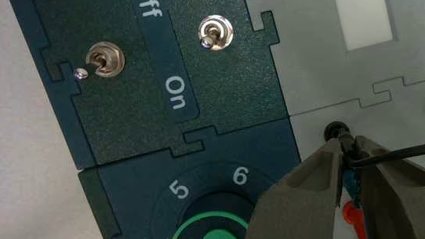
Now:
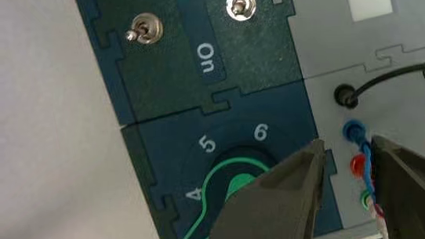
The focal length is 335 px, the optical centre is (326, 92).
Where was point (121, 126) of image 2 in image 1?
[78, 170]
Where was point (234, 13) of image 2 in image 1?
[208, 41]
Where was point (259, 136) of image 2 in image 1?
[238, 180]
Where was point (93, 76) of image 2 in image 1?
hidden
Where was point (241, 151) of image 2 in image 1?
[217, 198]
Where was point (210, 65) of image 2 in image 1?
[181, 101]
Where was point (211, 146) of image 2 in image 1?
[183, 191]
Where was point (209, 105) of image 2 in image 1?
[180, 146]
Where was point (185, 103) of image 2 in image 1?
[152, 144]
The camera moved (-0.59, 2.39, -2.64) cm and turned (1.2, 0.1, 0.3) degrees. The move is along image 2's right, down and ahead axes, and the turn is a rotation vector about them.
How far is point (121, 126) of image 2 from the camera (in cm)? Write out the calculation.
In image 1: (78, 170)
Lens distortion: small
With the camera's turn undone = (78, 170) rotated by (-1.2, -0.1, -0.3) degrees = (76, 179)
Parallax in y = 179 - 126 = 53 px
Pixels from centre = 179 - 92 = 87 px
Depth = (focal length * move down - pixels from centre * move ahead) / parallax = (335 * 2.39 - 87 * (-2.64)) / 53 = (800.65 - (-229.68)) / 53 = 1030.33 / 53 = 19.4 cm
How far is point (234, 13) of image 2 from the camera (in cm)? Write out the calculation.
In image 1: (208, 41)
Lens distortion: small
With the camera's turn undone = (208, 41) rotated by (-1.2, -0.1, -0.3) degrees = (207, 49)
Parallax in y = 49 - 13 = 36 px
Pixels from centre = 49 - 92 = -43 px
Depth = (focal length * move down - pixels from centre * move ahead) / parallax = (335 * 2.39 - (-43) * (-2.64)) / 36 = (800.65 - 113.52) / 36 = 687.13 / 36 = 19.1 cm
